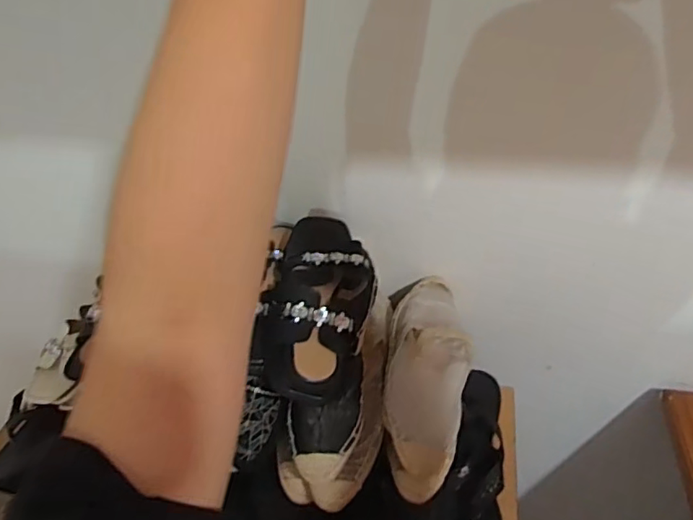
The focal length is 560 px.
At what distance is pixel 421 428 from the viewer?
61.4 centimetres

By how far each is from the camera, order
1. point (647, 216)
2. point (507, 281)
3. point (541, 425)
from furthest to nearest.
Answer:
1. point (541, 425)
2. point (507, 281)
3. point (647, 216)

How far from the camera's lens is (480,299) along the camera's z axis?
2.880 ft

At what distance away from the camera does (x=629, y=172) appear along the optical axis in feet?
2.243

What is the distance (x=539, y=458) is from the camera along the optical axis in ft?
3.297

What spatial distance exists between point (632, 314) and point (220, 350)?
76.5cm

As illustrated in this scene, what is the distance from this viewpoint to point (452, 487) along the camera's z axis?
73.0 centimetres

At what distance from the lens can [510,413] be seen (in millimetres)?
880

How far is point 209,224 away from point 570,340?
791mm

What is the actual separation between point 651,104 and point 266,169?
1.767 feet

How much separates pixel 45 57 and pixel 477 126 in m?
0.781

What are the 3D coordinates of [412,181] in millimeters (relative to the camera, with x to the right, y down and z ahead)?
(85, -102, 736)

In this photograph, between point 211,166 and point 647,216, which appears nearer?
point 211,166

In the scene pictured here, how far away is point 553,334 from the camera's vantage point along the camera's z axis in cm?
90.0

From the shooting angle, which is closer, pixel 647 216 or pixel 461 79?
pixel 461 79

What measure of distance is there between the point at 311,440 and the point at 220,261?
0.424m

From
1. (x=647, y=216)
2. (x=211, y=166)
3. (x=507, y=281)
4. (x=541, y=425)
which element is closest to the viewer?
(x=211, y=166)

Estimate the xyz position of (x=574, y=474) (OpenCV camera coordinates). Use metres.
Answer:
(0.576, 0.542, 1.458)

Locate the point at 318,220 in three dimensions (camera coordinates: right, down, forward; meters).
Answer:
(-0.038, -0.054, 0.768)

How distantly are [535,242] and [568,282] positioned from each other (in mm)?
93

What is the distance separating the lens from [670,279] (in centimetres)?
79.4

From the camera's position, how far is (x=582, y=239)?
2.585 feet
